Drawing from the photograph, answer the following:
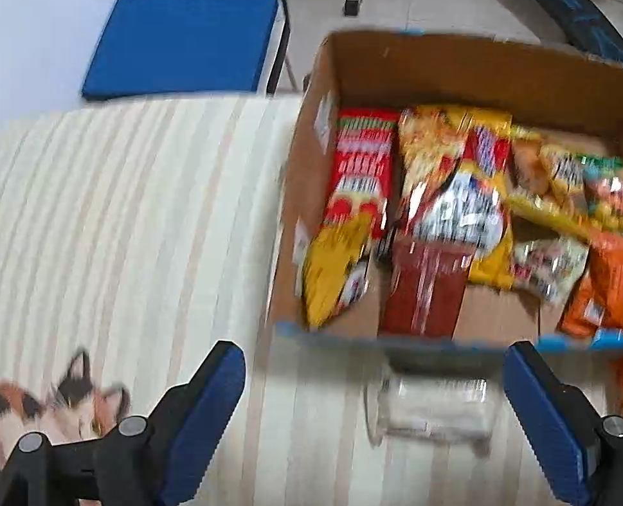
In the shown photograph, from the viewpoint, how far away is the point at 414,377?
30.4cm

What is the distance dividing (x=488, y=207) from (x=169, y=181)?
340mm

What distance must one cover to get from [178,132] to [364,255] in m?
0.302

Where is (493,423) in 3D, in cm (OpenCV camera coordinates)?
(14.8, 14.7, 28.5)

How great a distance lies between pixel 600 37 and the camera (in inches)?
42.10

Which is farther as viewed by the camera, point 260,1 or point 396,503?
point 260,1

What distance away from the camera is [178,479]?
2.74 inches

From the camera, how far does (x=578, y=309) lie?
26.1 centimetres

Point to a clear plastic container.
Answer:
(431,408)

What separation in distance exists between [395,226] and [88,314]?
35.0cm

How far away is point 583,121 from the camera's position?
1.090 feet

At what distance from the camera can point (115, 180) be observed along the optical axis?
0.447 metres

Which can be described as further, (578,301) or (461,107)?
(461,107)

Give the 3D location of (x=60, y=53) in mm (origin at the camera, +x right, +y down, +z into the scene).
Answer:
(-585, -427, 670)

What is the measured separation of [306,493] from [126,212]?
0.353m

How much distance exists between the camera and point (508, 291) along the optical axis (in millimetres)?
296

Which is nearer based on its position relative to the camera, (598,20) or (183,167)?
(183,167)

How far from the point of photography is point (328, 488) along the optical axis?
0.980 ft
